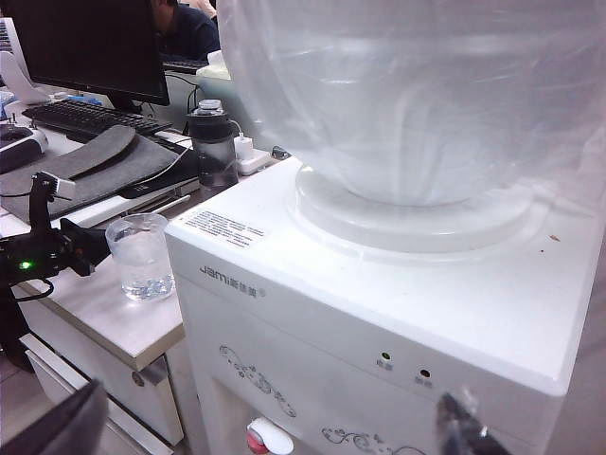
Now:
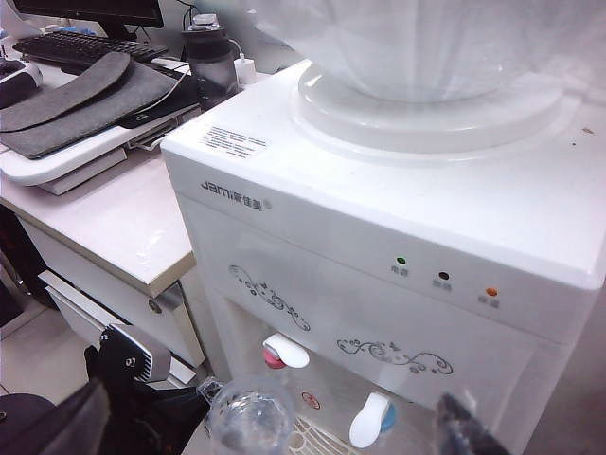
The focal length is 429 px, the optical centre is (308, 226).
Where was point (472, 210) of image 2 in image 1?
[450, 312]
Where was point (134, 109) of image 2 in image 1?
[136, 180]
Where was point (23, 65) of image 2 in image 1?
[31, 133]
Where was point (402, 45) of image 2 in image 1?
[389, 164]
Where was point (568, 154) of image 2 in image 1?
[537, 261]
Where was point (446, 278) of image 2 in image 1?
[427, 375]
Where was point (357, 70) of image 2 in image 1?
[349, 178]
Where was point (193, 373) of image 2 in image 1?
[171, 452]
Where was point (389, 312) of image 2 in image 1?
[374, 404]
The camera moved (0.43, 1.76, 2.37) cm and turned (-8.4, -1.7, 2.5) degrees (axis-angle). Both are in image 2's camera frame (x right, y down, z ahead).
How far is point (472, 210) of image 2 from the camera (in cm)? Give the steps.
In image 1: (450, 312)
Lens distortion: small
Corrected for the turn = (450, 312) rotated by (8.4, 1.7, -2.5) degrees = (464, 242)
Parallax in y = 242 - 210 = 32 px
Pixels from centre = 242 - 226 = 16 px
Depth = (focal length * move down - pixels from centre * move ahead) / parallax = (429 * 1.76 - 16 * 2.37) / 32 = (755.04 - 37.92) / 32 = 717.12 / 32 = 22.4 cm
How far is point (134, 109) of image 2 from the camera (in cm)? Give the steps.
In image 1: (136, 180)
Lens distortion: small
Corrected for the turn = (136, 180) rotated by (8.4, 1.7, -2.5) degrees = (143, 123)
Parallax in y = 123 - 109 = 14 px
Pixels from centre = 123 - 226 = -103 px
Depth = (focal length * move down - pixels from centre * move ahead) / parallax = (429 * 1.76 - (-103) * 2.37) / 14 = (755.04 - (-244.11)) / 14 = 999.15 / 14 = 71.4 cm
